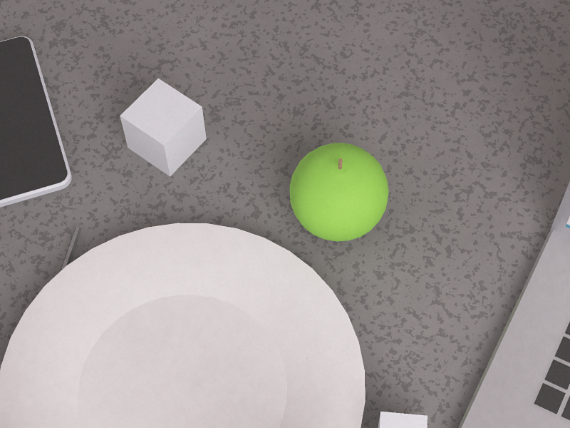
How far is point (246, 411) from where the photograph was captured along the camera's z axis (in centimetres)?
76.3

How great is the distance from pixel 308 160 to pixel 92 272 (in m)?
0.17

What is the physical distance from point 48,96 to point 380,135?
26.0 centimetres

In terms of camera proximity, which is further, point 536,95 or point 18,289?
point 536,95

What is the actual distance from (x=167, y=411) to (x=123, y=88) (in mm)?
273

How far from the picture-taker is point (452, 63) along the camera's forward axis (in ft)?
2.98

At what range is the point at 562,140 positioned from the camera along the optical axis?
2.858 feet

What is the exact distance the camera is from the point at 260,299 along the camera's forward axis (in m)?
0.80

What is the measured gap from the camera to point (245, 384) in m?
0.77

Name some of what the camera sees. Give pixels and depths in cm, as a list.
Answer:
- cube [164,127]: 83.1 cm

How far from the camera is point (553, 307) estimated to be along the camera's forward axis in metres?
0.79

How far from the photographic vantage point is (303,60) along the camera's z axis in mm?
912

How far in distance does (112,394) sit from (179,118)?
0.675ft

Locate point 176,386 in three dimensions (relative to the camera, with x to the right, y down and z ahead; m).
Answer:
(-0.074, 0.117, 0.772)

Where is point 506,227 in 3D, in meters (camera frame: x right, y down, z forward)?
(0.162, 0.010, 0.834)

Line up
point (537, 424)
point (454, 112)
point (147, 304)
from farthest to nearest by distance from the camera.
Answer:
point (454, 112)
point (147, 304)
point (537, 424)

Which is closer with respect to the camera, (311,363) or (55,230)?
(311,363)

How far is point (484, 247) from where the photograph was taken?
82.6 cm
